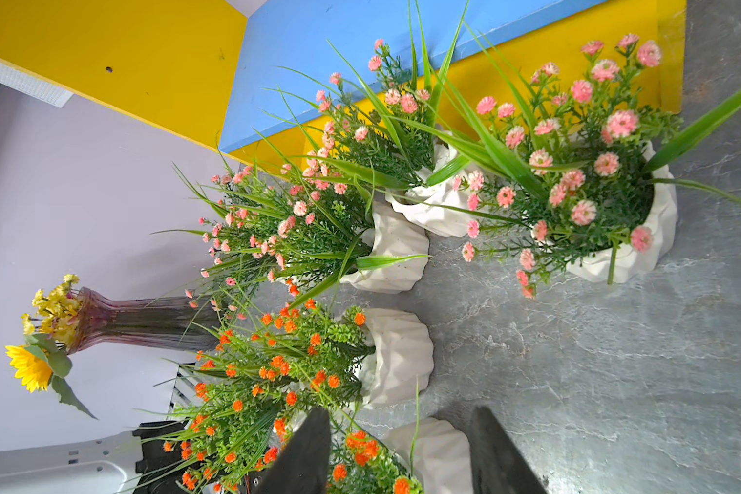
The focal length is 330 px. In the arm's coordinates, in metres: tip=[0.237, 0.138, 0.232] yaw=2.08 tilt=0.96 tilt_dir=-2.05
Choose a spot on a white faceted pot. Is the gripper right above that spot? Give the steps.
White faceted pot: pixel (399, 236)
Going straight down, the gripper lands at: (571, 378)
Error right in the picture ≈ -0.132 m
Error up in the picture ≈ 0.123 m
Picture right, in the arm's axes = (cos(yaw), sin(yaw)) = (cos(2.08), sin(2.08)) = (-0.487, 0.873)
Picture up, in the arm's axes = (-sin(yaw), cos(yaw)) = (-0.873, -0.487)
Move = error right × picture right + error up × picture up = -0.132 × (-0.487, 0.873) + 0.123 × (-0.873, -0.487) = (-0.043, -0.175) m
New position = tip + move = (0.237, 0.138) + (-0.043, -0.175) = (0.194, -0.037) m
Length of the move = √((-0.043)² + (-0.175)²) = 0.180 m
Lined up (within 0.02 m)? 0.180 ≥ 0.02, so no
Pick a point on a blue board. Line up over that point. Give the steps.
Blue board: pixel (343, 0)
Going straight down, the gripper lands at: (571, 378)
Error right in the picture ≈ -0.125 m
Error up in the picture ≈ 0.317 m
Picture right, in the arm's axes = (cos(yaw), sin(yaw)) = (cos(2.08), sin(2.08)) = (-0.487, 0.873)
Picture up, in the arm's axes = (-sin(yaw), cos(yaw)) = (-0.873, -0.487)
Move = error right × picture right + error up × picture up = -0.125 × (-0.487, 0.873) + 0.317 × (-0.873, -0.487) = (-0.216, -0.264) m
New position = tip + move = (0.237, 0.138) + (-0.216, -0.264) = (0.021, -0.126) m
Length of the move = √((-0.216)² + (-0.264)²) = 0.341 m
Lined up already (within 0.02 m)? 0.341 ≥ 0.02, so no
